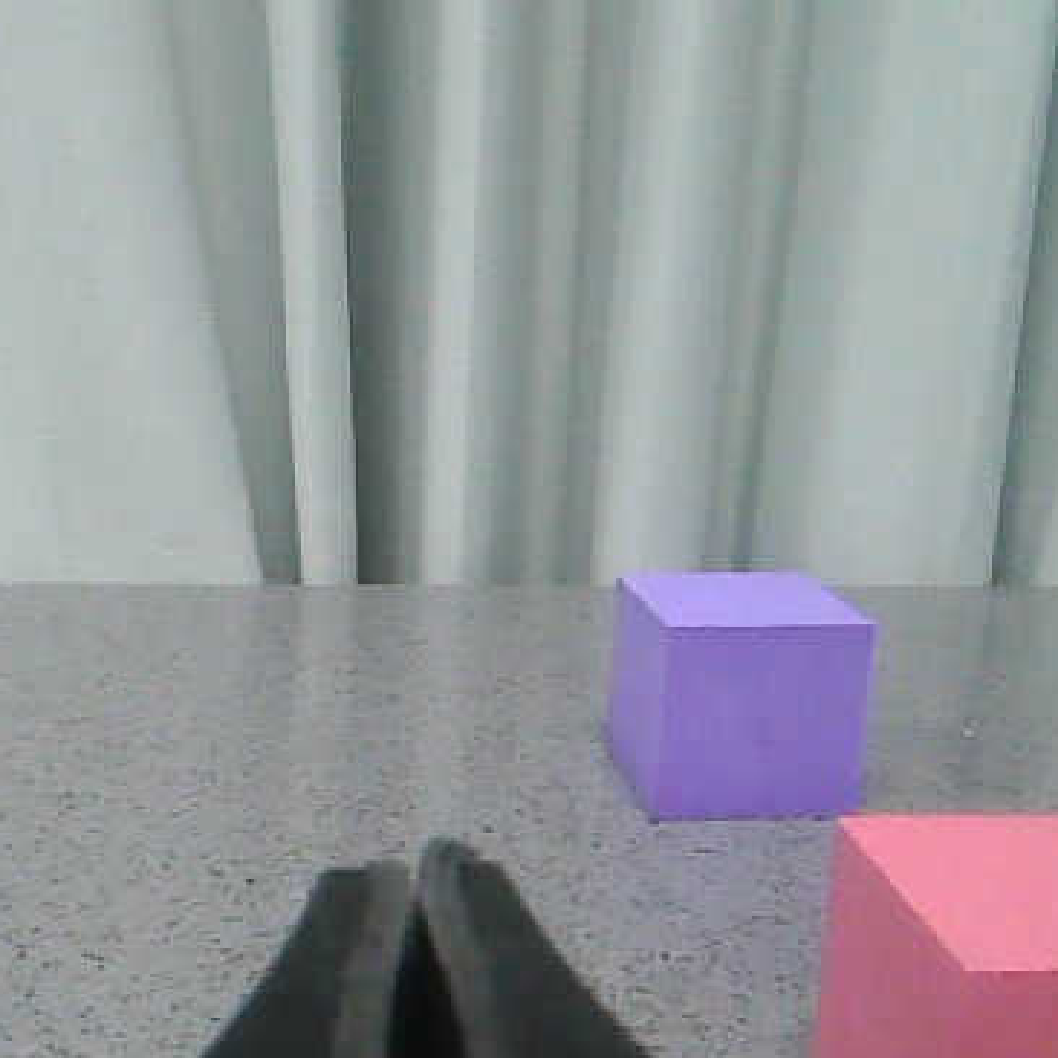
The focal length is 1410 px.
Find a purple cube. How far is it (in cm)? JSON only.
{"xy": [738, 689], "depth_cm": 40.6}
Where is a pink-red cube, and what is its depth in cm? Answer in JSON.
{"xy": [1056, 1036], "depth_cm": 22.6}
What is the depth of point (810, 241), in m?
0.67
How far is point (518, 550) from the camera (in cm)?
69.9
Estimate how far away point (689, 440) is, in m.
0.67
